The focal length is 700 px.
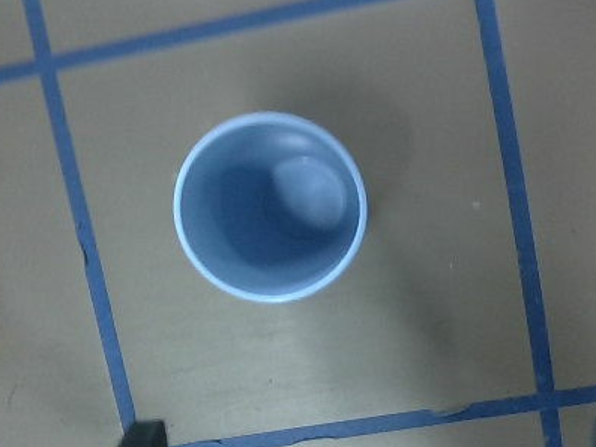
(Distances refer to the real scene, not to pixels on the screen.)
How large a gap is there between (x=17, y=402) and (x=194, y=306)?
4.97 inches

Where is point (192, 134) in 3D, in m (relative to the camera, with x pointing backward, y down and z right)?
(-0.394, -0.049, -0.058)

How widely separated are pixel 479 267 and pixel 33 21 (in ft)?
0.92

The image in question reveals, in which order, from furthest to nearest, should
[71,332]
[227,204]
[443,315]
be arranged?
[71,332]
[443,315]
[227,204]

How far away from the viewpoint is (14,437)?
1.393 ft

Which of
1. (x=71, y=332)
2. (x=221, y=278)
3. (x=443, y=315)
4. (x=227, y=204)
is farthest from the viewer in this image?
(x=71, y=332)

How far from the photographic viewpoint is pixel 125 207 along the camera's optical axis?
0.40 metres

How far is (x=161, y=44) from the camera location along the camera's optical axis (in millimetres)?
392

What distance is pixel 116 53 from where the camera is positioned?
1.299 ft

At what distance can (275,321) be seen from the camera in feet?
1.30

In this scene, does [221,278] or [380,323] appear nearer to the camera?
[221,278]

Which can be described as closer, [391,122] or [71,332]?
[391,122]

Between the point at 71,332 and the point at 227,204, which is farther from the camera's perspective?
the point at 71,332

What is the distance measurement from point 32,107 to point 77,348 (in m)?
0.14

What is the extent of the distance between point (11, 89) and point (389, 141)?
0.21 metres

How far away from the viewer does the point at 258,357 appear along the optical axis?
399mm

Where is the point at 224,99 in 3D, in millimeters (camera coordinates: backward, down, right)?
(-390, -67, -40)

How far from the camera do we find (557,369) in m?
0.38

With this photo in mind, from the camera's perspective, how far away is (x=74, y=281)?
1.347 ft

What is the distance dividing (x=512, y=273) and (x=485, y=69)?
0.359 ft

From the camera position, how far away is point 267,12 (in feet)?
1.25

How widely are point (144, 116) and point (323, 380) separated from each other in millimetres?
178

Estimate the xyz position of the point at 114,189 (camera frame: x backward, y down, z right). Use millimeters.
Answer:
(-403, -19, -103)
